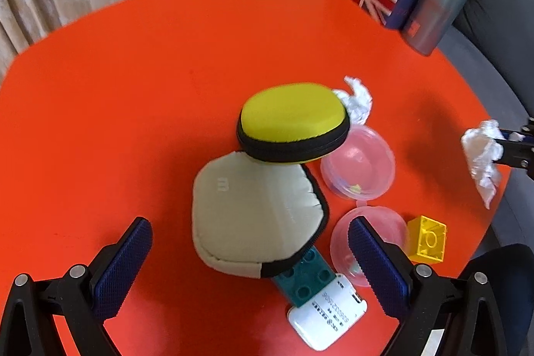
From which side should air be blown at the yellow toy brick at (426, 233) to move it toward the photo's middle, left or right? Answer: right
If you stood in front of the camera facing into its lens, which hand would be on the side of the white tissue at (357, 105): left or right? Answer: left
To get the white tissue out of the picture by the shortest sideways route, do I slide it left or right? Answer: right
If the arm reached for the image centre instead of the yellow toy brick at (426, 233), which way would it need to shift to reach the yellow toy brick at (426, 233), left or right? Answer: right
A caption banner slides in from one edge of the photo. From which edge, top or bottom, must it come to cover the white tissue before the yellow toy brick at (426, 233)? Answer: top
